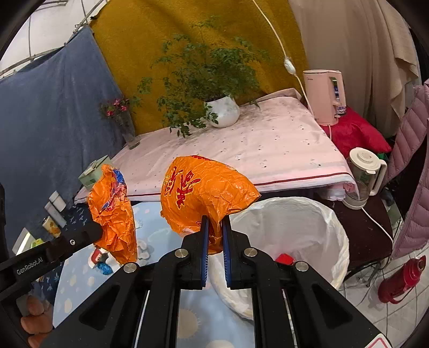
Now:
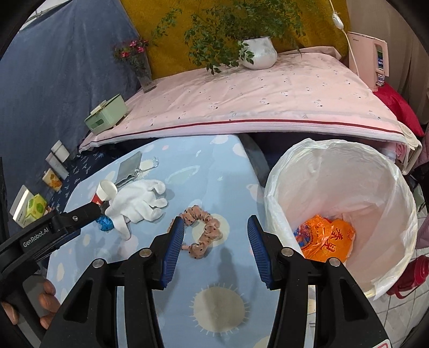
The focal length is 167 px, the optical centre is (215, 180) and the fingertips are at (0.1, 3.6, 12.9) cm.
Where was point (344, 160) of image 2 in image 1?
[283, 212]
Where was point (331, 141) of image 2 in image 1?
[267, 200]
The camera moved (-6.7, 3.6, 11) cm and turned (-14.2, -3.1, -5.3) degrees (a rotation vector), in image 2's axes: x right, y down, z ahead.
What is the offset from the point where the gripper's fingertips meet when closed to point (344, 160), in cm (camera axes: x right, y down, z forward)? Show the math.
In image 1: (283, 212)
Lens distortion: too large to triangulate
Depth ≈ 23.2 cm
Right of the camera ≈ 23.3 cm
Down from the camera ≈ -3.5 cm
From the fingertips = (right, down, depth) − fingertips = (23.3, -3.5, 23.2) − (0.1, 3.6, 12.9) = (23.2, -7.1, 10.3) cm
Would closing now pinch that exact spot? no
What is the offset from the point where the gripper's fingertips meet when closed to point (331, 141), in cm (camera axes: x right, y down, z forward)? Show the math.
In image 1: (267, 200)
Lens distortion: too large to triangulate
Depth ≈ 22.4 cm
Right of the camera ≈ 19.4 cm
Down from the camera ≈ -6.4 cm
From the fingertips = (right, down, depth) − fingertips = (19.4, -6.4, 22.4) − (0.1, 3.6, 12.9) = (19.3, -10.0, 9.5) cm
Would closing now pinch that exact spot? no
